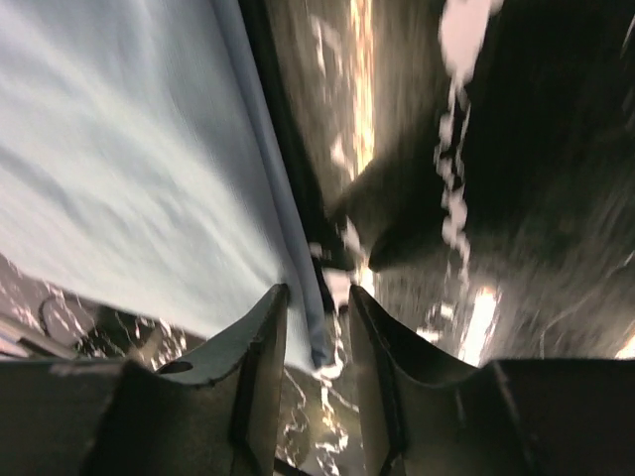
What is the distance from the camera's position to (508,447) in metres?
0.03

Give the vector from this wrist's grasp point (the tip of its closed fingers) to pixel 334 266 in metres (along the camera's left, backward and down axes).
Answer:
(-0.007, -0.011, -0.009)

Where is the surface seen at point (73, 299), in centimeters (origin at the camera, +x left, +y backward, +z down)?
(22.5, -34.9, 5.2)

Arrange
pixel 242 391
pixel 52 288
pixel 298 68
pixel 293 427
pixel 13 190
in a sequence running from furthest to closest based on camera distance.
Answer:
1. pixel 52 288
2. pixel 293 427
3. pixel 13 190
4. pixel 298 68
5. pixel 242 391

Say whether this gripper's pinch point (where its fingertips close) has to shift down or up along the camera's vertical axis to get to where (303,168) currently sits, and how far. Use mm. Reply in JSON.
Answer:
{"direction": "up", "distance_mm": 45}

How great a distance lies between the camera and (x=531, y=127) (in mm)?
96

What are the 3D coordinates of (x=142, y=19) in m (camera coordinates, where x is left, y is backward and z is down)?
(0.049, -0.105, -0.061)

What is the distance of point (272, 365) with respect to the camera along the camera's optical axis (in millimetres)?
103

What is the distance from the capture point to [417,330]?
0.530 feet

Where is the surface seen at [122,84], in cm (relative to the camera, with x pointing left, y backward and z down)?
(6.2, -12.0, -4.9)

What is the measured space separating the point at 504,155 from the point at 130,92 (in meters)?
0.11

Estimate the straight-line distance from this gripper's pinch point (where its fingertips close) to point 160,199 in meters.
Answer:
0.07

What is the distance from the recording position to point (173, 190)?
14.4cm

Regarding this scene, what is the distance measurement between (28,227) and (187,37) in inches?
7.46

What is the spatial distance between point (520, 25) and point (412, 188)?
0.05 meters

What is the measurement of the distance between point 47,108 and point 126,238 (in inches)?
2.43

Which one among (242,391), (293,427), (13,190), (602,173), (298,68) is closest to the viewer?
(242,391)

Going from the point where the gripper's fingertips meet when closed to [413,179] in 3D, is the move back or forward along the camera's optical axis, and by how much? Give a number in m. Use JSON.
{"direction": "back", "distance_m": 0.029}

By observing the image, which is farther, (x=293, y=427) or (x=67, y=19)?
(x=293, y=427)

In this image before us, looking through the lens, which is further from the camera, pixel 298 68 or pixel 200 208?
pixel 200 208

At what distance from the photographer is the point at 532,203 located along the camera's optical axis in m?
0.11

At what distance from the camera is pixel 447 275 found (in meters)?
0.14

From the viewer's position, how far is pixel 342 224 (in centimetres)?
14.4

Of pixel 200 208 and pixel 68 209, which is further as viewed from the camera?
pixel 68 209

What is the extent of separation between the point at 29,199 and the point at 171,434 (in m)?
0.21

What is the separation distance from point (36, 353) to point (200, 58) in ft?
2.10

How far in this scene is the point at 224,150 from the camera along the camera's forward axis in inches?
4.83
